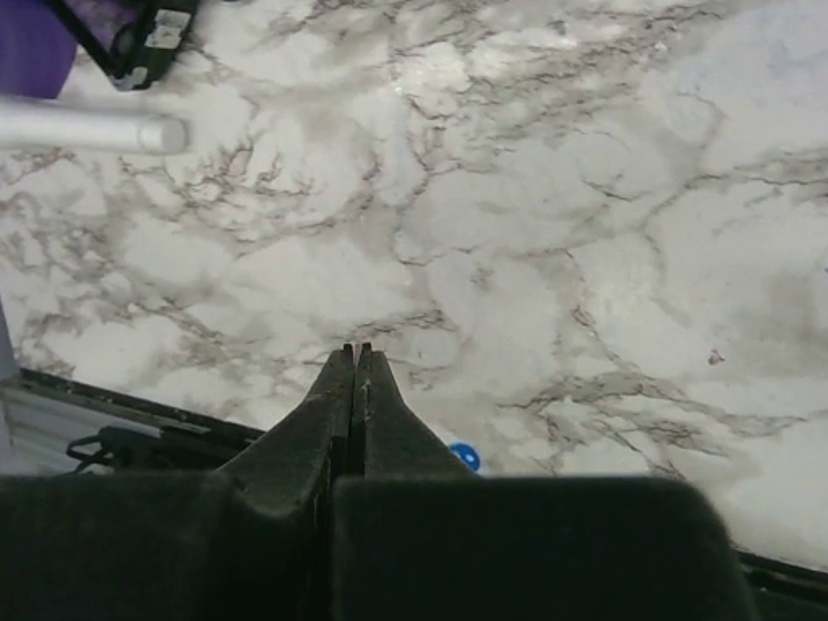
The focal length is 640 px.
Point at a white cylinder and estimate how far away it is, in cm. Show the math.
Position in the image: (10, 122)
Endpoints: (76, 147), (78, 108)
Apparent size = √((78 − 76)² + (147 − 108)²) = 39 px
Actual size ≈ 3.0 cm
Distance = focal length × actual size / apparent size = 640 × 3.0 / 39 = 49.2 cm
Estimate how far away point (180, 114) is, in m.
0.472
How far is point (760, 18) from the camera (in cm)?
27.5
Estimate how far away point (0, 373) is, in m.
0.738
